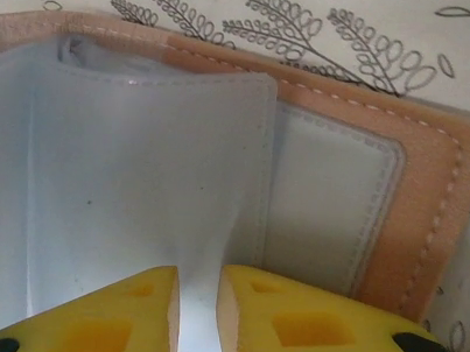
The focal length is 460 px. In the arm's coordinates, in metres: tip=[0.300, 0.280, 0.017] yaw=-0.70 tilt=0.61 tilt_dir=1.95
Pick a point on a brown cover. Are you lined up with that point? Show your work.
Brown cover: pixel (429, 175)
Spot straight below the gripper: (205, 288)
Gap right in the picture ≈ 0.039 m
Gap up in the picture ≈ 0.028 m
Picture right, in the arm's axes = (cos(yaw), sin(yaw)) = (cos(-0.70), sin(-0.70)) = (0.765, -0.644)
Picture up, in the arm's axes = (-sin(yaw), cos(yaw)) = (0.644, 0.765)
Move = gap right × picture right + gap up × picture up = 0.039 × (0.765, -0.644) + 0.028 × (0.644, 0.765) = (0.048, -0.004) m
Target = tip + move = (0.300, 0.280) + (0.048, -0.004) = (0.348, 0.276) m
Distance to move = √(0.048² + (-0.004)²) = 0.048 m
Lined up (within 0.02 m)? 0.048 ≥ 0.02, so no
